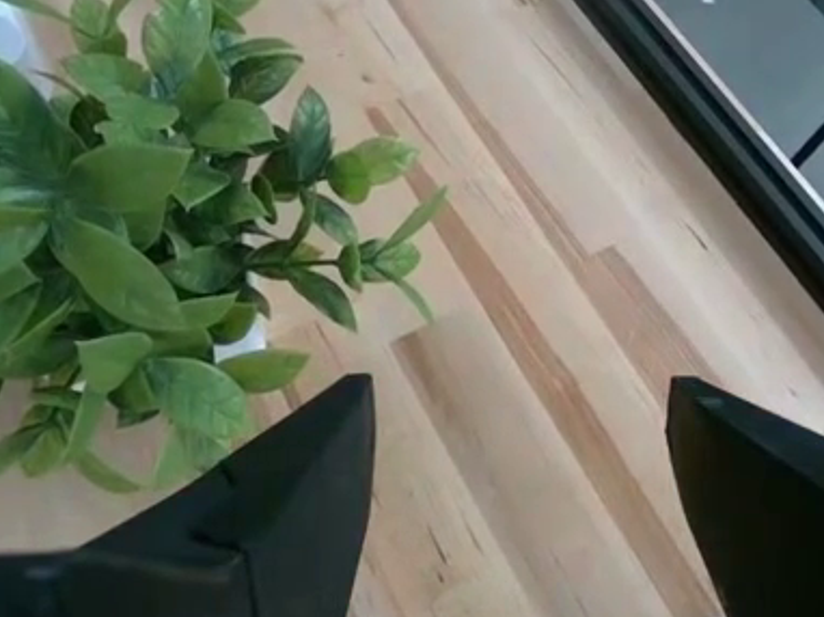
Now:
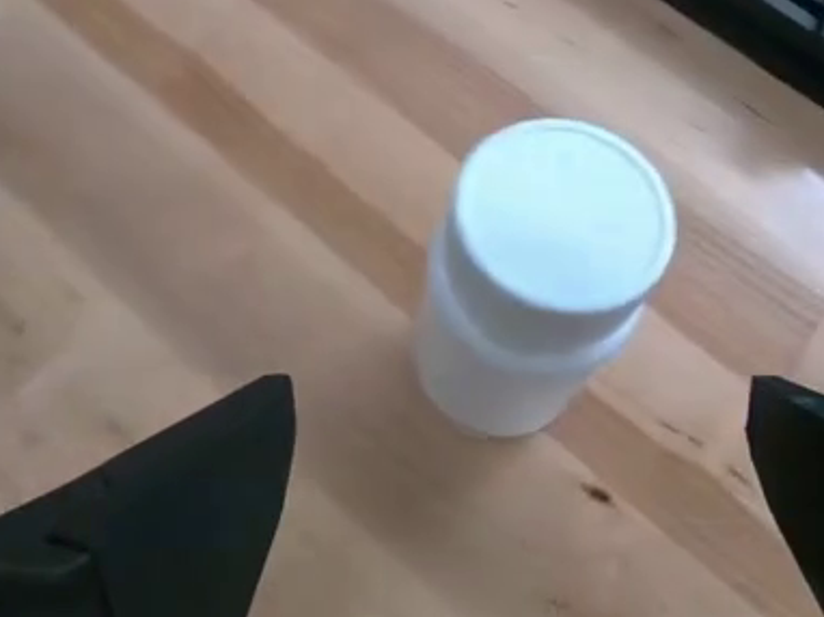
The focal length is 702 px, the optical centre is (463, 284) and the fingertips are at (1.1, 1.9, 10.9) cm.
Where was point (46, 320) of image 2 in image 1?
[459, 559]
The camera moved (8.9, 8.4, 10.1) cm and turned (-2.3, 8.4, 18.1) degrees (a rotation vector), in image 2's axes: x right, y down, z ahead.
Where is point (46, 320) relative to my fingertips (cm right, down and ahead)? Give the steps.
In image 1: (459, 559)
Lens distortion: small
With the camera's turn undone = (459, 559) rotated by (2.3, -8.4, -18.1) degrees = (439, 532)
Disparity in x = 439 - 46 = 393 px
Pixels from centre = 439 - 463 = -24 px
Depth = (focal length * move right - pixels from centre * move ahead) / disparity = (702 * 8.9 - (-24) * 10.1) / 393 = (6247.8 - (-242.4)) / 393 = 6490.2 / 393 = 16.5 cm
Right of the camera = (x - centre x) * depth / focal length = (46 - 463) * 16.5 / 702 = -9.8 cm
Down from the camera = (y - centre y) * depth / focal length = (320 - 284) * 16.5 / 702 = 0.8 cm
Offset = (right, down, depth) - fingertips = (-9.8, 0.8, 16.5) - (1.1, 1.9, 10.9) = (-10.9, -1.1, 5.6) cm
Would closing now pinch that exact spot? no
